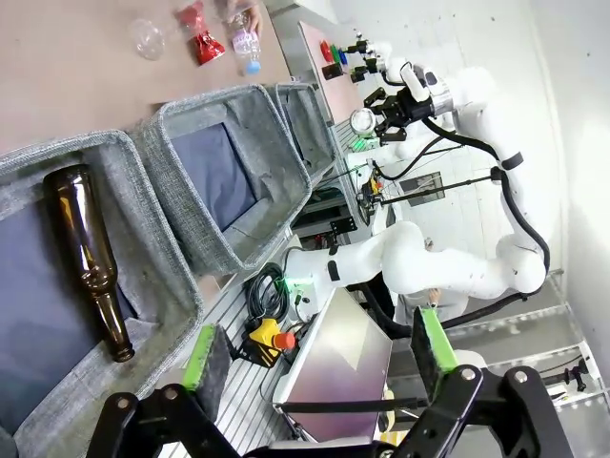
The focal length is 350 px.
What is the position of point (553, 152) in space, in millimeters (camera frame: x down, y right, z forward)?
(-810, 2452, 2717)

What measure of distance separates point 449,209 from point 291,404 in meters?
3.227

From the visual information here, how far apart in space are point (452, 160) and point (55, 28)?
11.206ft

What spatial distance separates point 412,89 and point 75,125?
0.626 metres

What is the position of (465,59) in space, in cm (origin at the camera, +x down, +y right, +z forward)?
(-159.0, 146.3, 262.9)

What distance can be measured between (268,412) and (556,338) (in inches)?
123.50

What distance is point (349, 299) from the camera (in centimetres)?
122.2

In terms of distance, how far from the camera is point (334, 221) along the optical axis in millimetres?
2220

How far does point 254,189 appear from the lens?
0.644 m

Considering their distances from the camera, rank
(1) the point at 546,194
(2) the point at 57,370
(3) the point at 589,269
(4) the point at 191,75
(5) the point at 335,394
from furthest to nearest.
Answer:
(1) the point at 546,194, (3) the point at 589,269, (5) the point at 335,394, (4) the point at 191,75, (2) the point at 57,370

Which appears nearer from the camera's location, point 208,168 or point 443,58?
point 208,168

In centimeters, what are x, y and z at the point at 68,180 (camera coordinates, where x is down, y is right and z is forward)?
(-4.6, -20.5, 24.6)

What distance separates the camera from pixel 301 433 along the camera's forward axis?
733 mm

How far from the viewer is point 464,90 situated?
0.661 metres

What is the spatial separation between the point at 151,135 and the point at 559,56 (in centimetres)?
315.3

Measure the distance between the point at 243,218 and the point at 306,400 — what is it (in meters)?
0.509

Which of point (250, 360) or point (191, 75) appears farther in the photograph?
point (250, 360)

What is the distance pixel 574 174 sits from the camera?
253.5cm

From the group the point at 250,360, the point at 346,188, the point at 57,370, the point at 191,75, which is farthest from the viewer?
the point at 346,188

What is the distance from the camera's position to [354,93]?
2.394 m

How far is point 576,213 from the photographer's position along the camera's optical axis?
8.817 feet

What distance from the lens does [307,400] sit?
80.1cm

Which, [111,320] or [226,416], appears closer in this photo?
[111,320]
